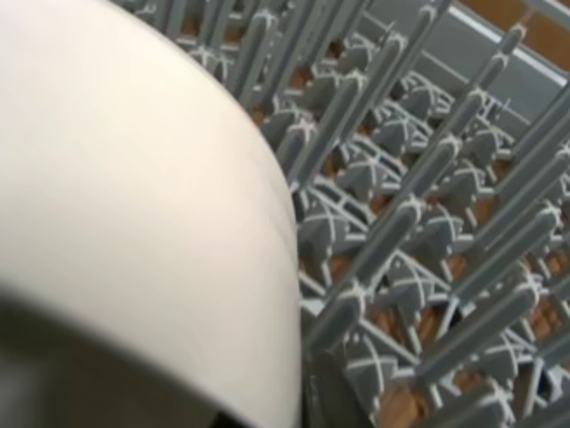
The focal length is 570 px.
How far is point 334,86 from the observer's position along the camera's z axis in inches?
13.96

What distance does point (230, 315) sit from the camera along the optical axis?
0.077 metres

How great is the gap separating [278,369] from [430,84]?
382mm

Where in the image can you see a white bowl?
(2, 160)

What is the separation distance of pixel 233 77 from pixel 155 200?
0.262 metres

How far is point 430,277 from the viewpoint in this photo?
0.303m

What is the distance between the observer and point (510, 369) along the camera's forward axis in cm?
26.9

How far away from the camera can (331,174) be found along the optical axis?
0.339 meters

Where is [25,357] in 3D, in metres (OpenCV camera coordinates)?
(-0.067, 0.037, 0.149)

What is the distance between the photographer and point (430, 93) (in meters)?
0.383

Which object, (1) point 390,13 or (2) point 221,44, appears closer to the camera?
(2) point 221,44

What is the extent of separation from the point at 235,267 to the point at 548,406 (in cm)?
22.9

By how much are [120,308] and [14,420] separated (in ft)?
0.334

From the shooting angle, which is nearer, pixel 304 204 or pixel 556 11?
pixel 304 204

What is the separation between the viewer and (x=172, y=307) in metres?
0.072

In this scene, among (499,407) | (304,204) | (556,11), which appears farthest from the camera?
(556,11)

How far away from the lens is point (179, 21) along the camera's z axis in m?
0.369

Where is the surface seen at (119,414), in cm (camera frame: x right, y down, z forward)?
(-4.0, 4.8, 13.9)
